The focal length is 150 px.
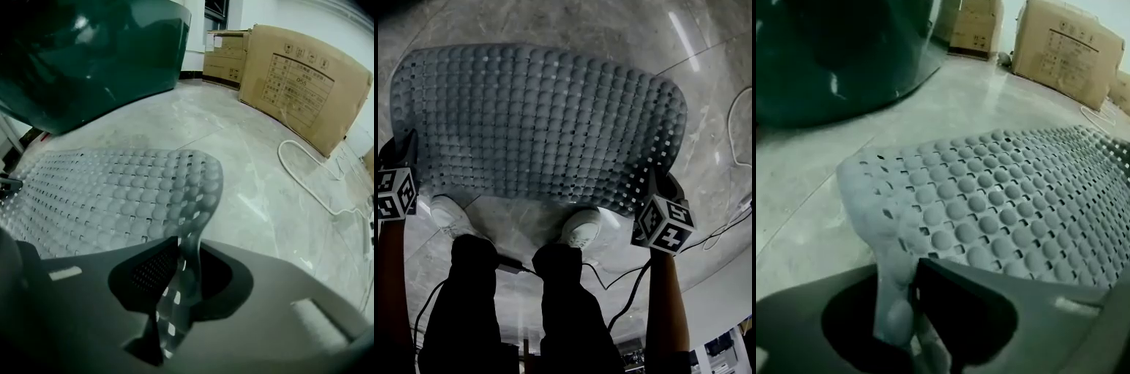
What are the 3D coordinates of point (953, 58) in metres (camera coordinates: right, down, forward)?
(0.105, -0.861, 0.871)

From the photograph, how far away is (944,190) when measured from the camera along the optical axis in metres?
0.182

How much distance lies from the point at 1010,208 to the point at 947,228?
0.263ft

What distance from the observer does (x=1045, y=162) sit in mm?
249

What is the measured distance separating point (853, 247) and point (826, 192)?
8.4cm

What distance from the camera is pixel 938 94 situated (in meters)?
0.386

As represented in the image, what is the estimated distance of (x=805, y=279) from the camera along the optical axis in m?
0.097

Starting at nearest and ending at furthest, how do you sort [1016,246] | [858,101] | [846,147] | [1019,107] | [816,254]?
1. [816,254]
2. [1016,246]
3. [846,147]
4. [858,101]
5. [1019,107]

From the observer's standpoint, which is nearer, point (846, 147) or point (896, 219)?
point (896, 219)

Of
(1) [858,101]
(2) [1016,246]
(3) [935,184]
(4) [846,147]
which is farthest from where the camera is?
(1) [858,101]

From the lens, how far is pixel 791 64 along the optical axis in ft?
0.382

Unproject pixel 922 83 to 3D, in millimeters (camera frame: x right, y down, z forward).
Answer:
(-54, -330, 436)

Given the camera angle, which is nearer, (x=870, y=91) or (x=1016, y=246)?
(x=1016, y=246)

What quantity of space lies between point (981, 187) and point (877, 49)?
0.277 metres

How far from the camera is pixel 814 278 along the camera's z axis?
101 millimetres

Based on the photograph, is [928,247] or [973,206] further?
[973,206]

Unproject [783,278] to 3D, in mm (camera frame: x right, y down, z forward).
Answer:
(-151, 95, 90)

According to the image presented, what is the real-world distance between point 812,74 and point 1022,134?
390mm

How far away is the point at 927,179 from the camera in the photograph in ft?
0.618

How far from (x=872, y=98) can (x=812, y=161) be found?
172 mm

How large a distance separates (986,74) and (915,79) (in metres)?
0.477

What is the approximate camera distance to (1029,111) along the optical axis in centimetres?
40.2

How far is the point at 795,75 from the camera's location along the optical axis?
0.133 meters
